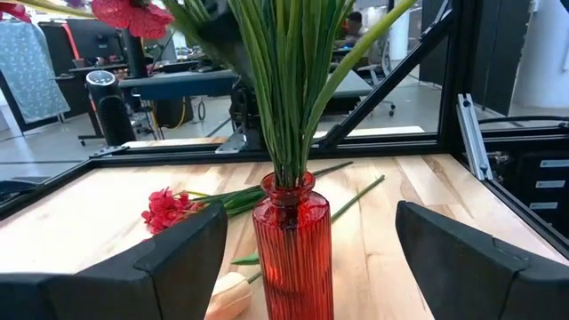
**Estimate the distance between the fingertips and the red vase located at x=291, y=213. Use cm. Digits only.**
6.5

